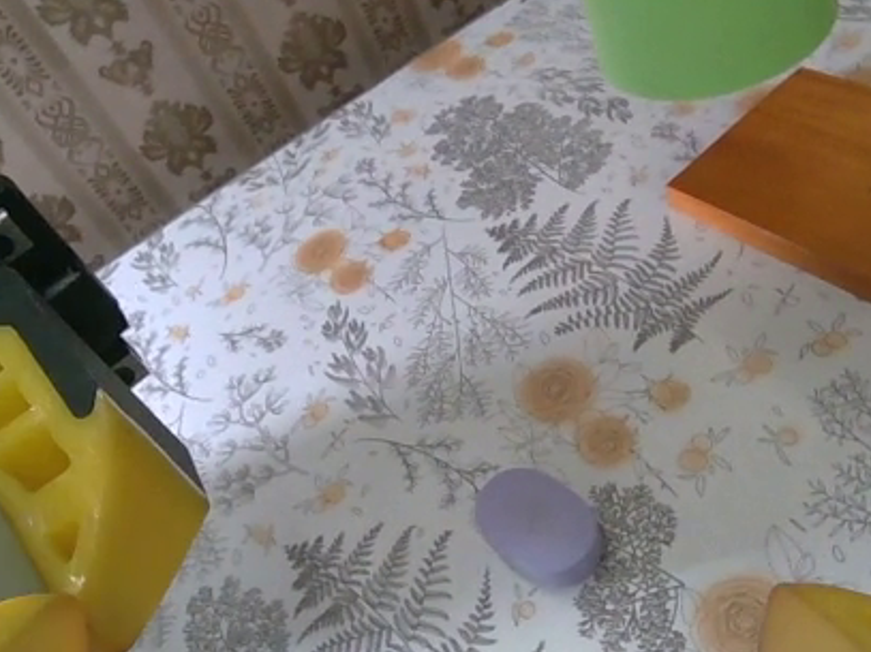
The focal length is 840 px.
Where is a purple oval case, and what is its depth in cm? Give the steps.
Position in the image: (533, 522)
Edge pixels: (493, 480), (590, 577)
Span in the image = √((590 - 493)² + (577 - 480)²) = 137 px
Physical span ≈ 5.9 cm
Depth = focal length × physical span / span in the image = 840 × 5.9 / 137 = 36.2 cm
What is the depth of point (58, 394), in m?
0.139
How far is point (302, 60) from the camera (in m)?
0.745
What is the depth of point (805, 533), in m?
0.347
